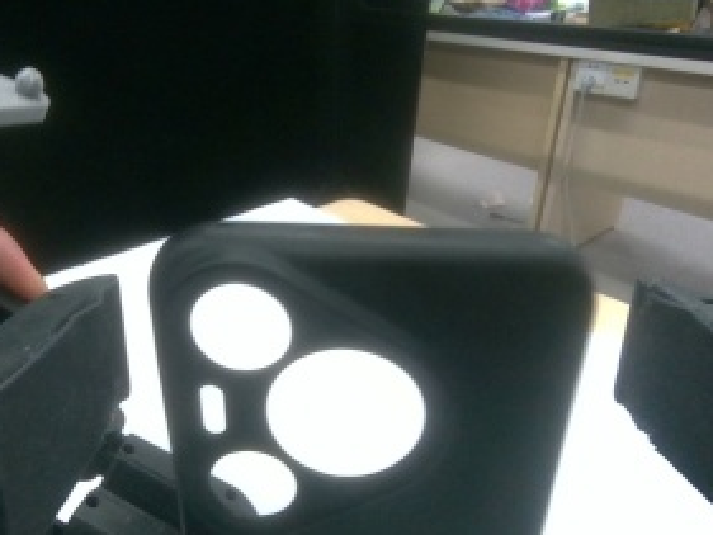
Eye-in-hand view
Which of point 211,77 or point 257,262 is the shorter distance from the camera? point 257,262
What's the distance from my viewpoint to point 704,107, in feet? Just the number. 4.7
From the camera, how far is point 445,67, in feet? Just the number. 6.1
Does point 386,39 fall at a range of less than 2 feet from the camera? No.
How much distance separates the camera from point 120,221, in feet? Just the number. 4.2
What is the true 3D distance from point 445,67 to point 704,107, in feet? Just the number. 2.5
